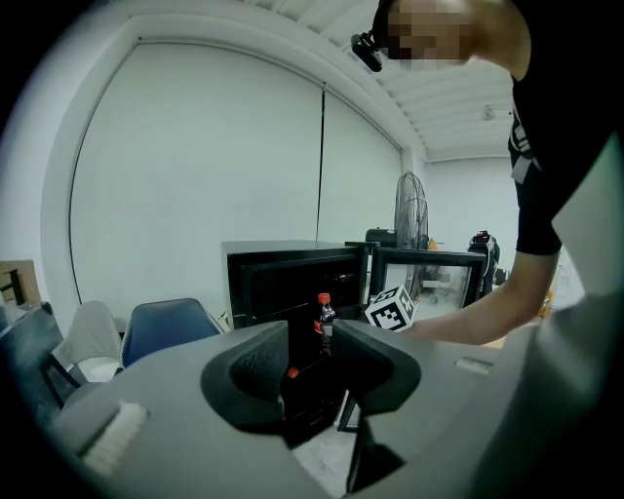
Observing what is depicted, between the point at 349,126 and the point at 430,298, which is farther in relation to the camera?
the point at 349,126

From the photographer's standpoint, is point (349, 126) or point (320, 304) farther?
point (349, 126)

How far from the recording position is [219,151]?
679 mm

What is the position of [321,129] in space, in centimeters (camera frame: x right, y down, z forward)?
(7.5, -104.4, 107.1)

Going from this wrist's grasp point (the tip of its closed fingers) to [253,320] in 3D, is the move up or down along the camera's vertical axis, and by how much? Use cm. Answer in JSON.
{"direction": "down", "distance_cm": 7.8}

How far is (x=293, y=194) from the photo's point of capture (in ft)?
3.315

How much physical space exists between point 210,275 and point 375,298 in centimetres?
86.0

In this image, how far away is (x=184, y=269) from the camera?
656 mm

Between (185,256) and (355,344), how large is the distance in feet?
3.022

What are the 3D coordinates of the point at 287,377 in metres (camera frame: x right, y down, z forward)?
(-0.073, 0.367, 0.336)

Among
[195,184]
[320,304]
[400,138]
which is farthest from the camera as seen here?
[400,138]

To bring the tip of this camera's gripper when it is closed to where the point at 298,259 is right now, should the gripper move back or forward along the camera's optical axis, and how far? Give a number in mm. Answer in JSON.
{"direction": "forward", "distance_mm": 177}

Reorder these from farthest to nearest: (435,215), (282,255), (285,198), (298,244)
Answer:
(435,215) > (285,198) > (298,244) > (282,255)

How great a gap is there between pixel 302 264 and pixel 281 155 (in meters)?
0.939

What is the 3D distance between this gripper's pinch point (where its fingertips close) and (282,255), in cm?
17.2

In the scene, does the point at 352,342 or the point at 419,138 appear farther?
the point at 419,138

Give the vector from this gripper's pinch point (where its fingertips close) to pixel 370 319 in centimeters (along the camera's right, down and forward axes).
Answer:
(10.2, 7.9, 14.1)

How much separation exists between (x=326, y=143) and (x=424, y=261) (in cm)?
124.5

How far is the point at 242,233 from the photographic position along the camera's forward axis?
2.746ft

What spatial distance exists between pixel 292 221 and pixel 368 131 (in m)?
1.554

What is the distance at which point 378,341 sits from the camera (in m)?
0.065

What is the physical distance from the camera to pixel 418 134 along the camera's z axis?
1.835 m

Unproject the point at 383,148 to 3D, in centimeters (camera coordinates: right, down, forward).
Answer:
(97.7, -138.4, 168.1)

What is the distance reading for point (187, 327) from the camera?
40.6cm

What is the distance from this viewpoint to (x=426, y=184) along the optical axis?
2.444 m

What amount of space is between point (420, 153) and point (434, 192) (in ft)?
2.719

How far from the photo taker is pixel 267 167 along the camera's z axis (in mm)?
869
